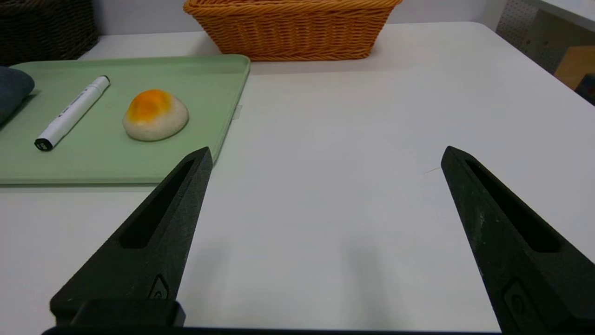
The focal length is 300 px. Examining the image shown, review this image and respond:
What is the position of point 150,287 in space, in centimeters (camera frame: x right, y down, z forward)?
(-3.5, 2.8, 7.0)

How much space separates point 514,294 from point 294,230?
0.526 ft

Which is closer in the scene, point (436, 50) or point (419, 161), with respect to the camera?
point (419, 161)

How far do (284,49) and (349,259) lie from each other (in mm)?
334

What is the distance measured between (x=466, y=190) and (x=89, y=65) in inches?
21.59

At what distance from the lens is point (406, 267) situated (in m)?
0.19

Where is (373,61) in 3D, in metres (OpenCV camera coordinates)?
(0.107, -0.157, 0.435)

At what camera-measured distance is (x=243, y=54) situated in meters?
0.45

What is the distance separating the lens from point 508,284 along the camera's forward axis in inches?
2.89

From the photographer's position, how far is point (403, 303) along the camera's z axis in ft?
0.58

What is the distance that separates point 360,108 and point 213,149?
0.17m

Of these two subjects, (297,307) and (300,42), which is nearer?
(297,307)

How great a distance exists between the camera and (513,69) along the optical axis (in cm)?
39.8

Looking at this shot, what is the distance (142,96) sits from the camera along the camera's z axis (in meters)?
0.31

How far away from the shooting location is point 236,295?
186mm

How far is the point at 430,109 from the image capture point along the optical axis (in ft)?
1.09

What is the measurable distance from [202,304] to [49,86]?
1.386 feet

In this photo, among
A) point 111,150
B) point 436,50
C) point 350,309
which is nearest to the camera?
point 350,309

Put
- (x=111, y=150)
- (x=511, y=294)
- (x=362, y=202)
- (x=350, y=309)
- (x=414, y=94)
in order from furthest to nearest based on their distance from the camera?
1. (x=414, y=94)
2. (x=111, y=150)
3. (x=362, y=202)
4. (x=350, y=309)
5. (x=511, y=294)

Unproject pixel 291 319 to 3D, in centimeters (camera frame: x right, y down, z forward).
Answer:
(-0.5, 8.7, 17.4)

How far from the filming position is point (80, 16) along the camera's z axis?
0.50m

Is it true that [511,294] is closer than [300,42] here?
Yes

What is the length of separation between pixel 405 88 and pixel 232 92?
21.6cm
